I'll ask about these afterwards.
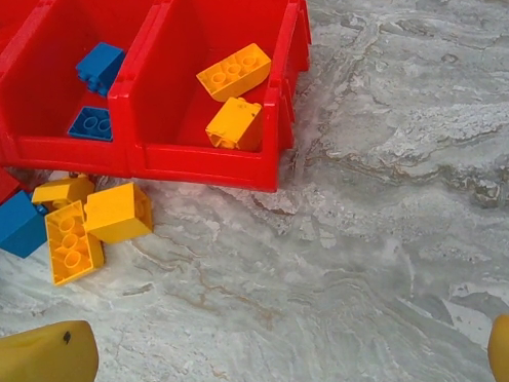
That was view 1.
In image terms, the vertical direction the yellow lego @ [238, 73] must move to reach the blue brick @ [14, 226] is down.
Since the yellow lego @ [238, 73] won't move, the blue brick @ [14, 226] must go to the right in the image to meet it.
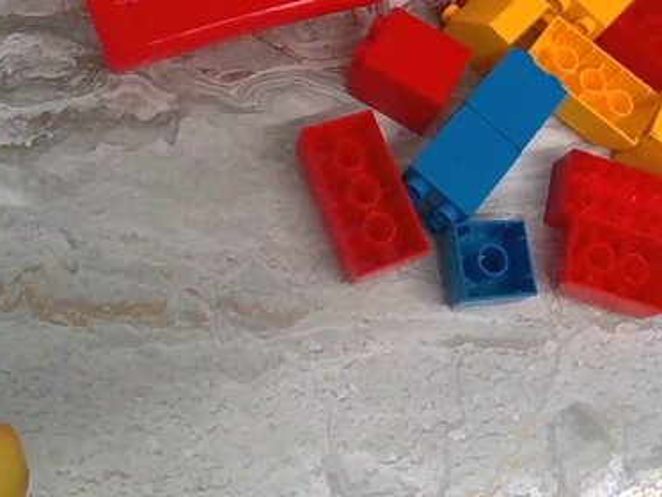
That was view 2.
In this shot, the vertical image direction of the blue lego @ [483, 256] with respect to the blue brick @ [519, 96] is down.
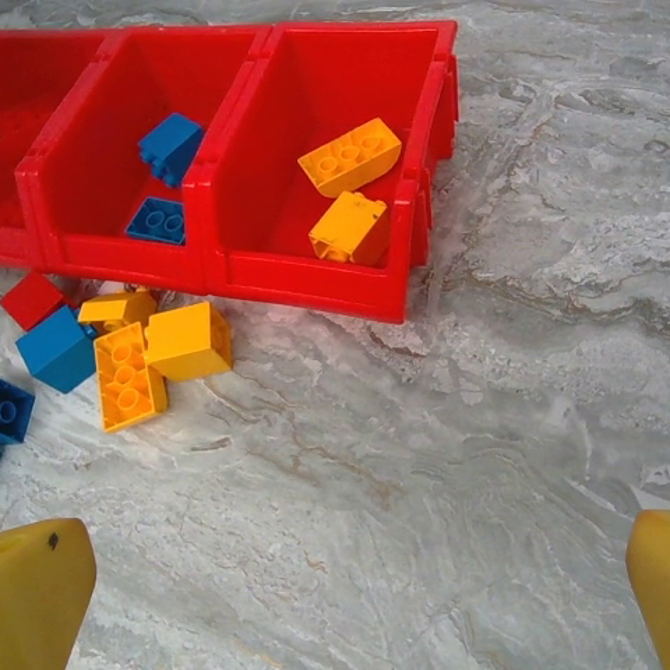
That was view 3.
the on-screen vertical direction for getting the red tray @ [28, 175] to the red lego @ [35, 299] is down
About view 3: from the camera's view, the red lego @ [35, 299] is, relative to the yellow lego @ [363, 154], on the left.
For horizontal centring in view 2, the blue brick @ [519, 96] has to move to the left.
